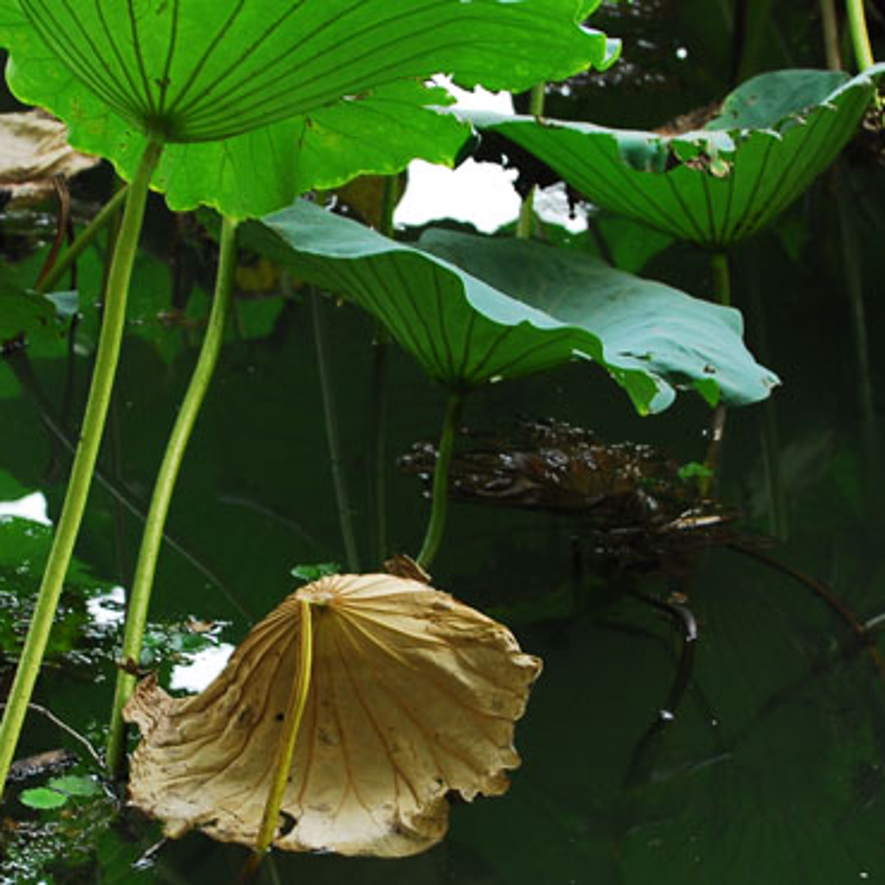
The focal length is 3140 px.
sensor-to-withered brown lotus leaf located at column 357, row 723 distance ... 2.37 m
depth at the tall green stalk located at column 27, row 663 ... 1.99 m
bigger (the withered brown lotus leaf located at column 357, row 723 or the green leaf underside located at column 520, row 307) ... The green leaf underside
